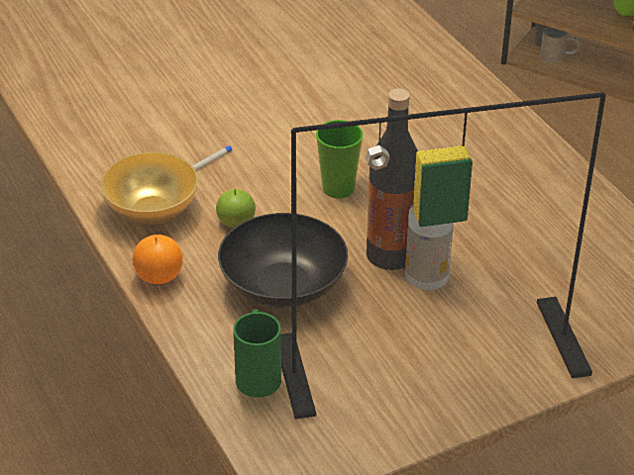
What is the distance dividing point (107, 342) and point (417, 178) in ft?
4.57

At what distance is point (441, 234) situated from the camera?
84.14 inches

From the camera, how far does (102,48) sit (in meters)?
2.70

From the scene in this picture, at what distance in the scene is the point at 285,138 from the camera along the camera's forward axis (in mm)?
2495

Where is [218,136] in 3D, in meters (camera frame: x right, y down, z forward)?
(-0.169, -0.174, 2.498)

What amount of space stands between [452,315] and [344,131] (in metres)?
0.38

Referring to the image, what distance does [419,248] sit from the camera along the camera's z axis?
2.16 meters

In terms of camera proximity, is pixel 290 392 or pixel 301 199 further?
pixel 301 199

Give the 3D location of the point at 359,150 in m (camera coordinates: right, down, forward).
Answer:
(0.067, -0.138, 2.321)

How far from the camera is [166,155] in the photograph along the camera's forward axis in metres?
2.36

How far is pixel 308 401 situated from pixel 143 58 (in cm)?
91.7

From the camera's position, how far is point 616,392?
208.0 cm

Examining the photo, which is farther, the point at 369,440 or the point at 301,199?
the point at 301,199

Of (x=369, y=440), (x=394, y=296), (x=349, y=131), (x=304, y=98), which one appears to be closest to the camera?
(x=369, y=440)

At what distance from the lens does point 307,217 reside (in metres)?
2.25

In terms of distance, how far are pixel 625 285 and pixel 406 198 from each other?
0.37m

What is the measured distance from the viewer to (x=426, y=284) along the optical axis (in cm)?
219.9

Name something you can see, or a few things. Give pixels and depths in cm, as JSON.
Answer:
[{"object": "pen", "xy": [212, 157], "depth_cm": 243.6}, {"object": "sponge", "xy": [442, 186], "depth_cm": 184.5}]
